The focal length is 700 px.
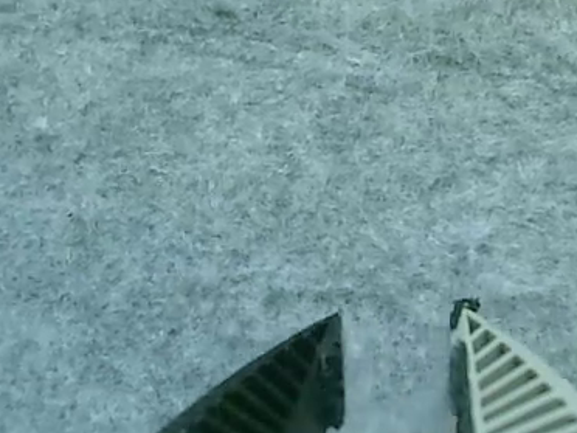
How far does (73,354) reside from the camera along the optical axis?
184mm

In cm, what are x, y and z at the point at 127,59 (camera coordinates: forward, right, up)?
(19.8, -4.3, 4.3)

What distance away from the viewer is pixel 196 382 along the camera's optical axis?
17.2 cm

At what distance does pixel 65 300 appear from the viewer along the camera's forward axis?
0.19 meters

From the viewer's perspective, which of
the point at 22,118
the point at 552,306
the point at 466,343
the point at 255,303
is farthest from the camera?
the point at 22,118

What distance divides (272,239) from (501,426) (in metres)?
0.09

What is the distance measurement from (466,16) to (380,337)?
3.25 inches

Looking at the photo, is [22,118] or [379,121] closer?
[379,121]

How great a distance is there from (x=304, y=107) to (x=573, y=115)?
66mm

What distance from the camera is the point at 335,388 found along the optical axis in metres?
0.13

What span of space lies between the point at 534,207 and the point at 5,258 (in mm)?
137

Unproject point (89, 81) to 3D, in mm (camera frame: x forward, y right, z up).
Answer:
(200, -54, 37)

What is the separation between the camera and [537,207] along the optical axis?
0.16 m

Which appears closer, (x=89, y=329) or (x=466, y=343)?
(x=466, y=343)

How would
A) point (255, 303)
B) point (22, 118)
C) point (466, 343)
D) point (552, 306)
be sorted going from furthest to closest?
point (22, 118) → point (255, 303) → point (552, 306) → point (466, 343)

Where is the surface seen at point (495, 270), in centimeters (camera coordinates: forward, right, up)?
(15.7, 4.8, -1.2)

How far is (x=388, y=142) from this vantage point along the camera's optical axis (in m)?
0.17

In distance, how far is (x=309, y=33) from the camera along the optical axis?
0.18 metres

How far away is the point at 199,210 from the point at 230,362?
0.130 feet

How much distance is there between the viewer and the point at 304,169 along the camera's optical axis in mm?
176

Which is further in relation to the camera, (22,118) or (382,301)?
(22,118)

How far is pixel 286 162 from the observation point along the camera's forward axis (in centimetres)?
17.8

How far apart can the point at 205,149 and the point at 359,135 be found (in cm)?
4.1
